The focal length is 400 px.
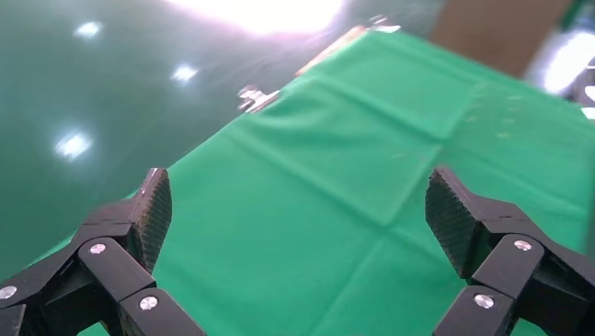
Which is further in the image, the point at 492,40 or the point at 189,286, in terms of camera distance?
the point at 492,40

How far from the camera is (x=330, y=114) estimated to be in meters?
0.78

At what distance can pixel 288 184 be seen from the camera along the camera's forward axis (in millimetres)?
643

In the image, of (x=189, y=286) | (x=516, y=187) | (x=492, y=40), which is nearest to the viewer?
(x=189, y=286)

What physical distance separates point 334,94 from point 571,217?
18.51 inches

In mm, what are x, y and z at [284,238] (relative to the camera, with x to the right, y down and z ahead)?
(-20, 101, 577)

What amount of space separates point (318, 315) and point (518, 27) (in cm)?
144.3

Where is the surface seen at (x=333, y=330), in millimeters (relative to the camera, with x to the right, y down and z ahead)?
(44, 203, 506)

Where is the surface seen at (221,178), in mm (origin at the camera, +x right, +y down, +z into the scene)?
(-121, 17, 627)

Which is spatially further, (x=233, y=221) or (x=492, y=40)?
(x=492, y=40)

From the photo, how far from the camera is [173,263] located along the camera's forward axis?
519mm

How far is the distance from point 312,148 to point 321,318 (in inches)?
11.80

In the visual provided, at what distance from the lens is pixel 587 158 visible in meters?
0.82

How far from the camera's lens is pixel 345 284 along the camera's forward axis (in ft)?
1.81

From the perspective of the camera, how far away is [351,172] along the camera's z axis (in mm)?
688

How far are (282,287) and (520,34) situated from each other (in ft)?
4.77

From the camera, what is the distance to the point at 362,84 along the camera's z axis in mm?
871

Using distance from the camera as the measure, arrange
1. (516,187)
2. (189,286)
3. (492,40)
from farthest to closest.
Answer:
(492,40)
(516,187)
(189,286)

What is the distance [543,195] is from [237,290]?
1.845ft

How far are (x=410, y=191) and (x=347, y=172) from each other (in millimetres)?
109

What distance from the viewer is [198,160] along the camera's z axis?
0.65 m

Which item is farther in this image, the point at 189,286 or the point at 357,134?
the point at 357,134

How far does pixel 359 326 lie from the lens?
1.694 ft
